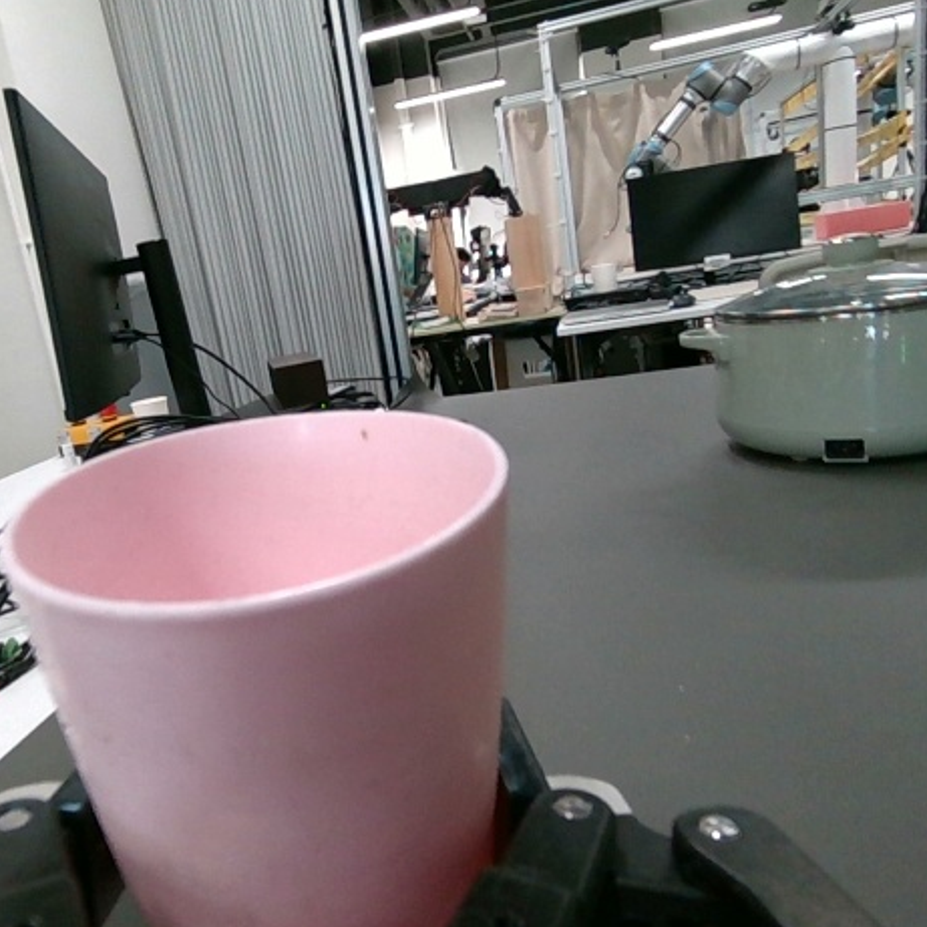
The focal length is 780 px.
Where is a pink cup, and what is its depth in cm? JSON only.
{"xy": [276, 648], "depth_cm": 7.7}
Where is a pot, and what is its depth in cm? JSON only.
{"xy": [859, 366], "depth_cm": 64.5}
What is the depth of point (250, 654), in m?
0.077
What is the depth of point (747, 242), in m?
2.626
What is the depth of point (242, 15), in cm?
246.5
